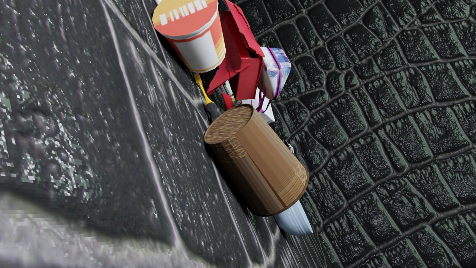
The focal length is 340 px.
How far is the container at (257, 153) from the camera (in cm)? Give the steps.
Edges: (224, 111), (290, 207)
Actual span: about 20.6 cm
Span in the image = sqrt((290 - 224)^2 + (207 - 111)^2) = 116 px
Distance = focal length * actual span / span in the image = 340 * 20.6 / 116 = 60.4 cm
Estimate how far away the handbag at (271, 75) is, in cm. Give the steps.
Edges: (268, 47), (263, 113)
Actual span: about 16.5 cm
Span in the image = sqrt((268 - 263)^2 + (113 - 47)^2) = 66 px
Distance = focal length * actual span / span in the image = 340 * 16.5 / 66 = 85.0 cm
